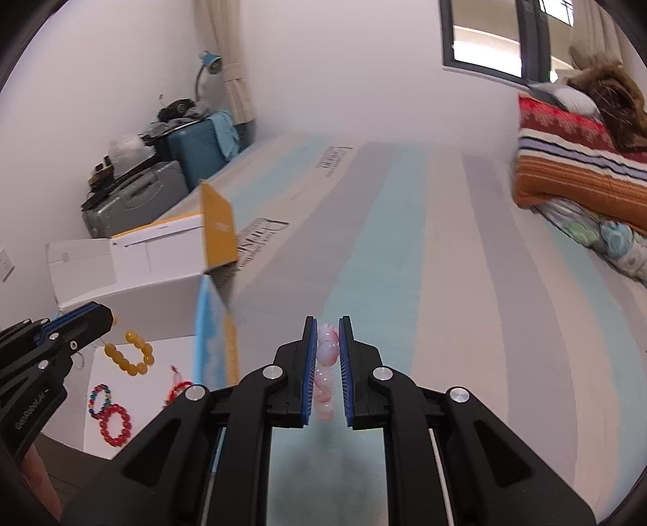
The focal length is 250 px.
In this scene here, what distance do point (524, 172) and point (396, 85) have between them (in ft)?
2.14

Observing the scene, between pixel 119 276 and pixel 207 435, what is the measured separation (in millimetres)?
613

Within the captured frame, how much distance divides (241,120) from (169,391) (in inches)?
47.09

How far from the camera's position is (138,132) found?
2.495 feet

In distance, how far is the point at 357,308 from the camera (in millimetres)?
385

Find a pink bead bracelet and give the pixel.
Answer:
[326, 364]

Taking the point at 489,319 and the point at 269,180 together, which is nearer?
the point at 489,319

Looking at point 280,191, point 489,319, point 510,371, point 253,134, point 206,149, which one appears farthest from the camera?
point 253,134

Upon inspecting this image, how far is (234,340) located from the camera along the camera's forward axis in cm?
33.7

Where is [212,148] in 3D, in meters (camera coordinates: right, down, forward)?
(-0.535, -0.529, 0.964)

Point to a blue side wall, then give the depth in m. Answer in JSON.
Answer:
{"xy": [212, 352], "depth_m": 0.235}

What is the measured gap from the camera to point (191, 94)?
3.107 feet

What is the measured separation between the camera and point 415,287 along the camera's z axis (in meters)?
0.41

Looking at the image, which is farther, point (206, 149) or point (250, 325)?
point (206, 149)

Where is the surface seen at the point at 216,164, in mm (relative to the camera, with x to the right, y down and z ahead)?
(-529, -466, 1007)

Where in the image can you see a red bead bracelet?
(116, 423)

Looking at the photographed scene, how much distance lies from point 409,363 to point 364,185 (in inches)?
23.16

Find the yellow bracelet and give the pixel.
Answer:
(132, 358)

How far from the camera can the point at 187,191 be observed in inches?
35.71

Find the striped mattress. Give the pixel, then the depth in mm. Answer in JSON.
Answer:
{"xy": [425, 243], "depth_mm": 513}

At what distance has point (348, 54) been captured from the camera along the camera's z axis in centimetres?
81.8

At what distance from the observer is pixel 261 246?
53.2cm
